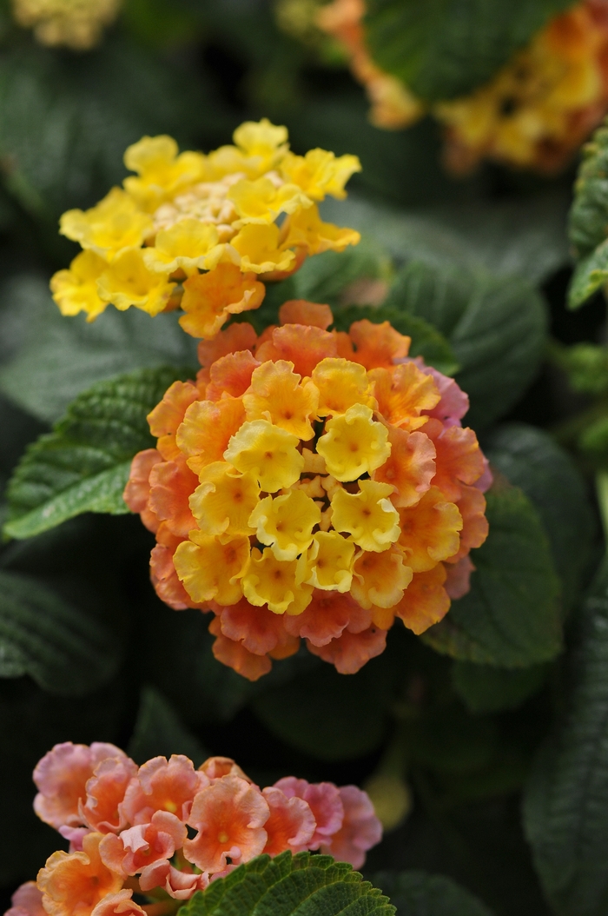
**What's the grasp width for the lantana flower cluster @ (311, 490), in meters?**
approximately 0.031 m

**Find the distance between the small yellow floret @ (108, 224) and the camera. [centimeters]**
approximately 13.2 cm

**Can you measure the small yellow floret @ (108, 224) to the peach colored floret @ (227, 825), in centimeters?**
approximately 5.6 cm

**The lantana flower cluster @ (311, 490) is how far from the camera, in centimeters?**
approximately 11.8 cm

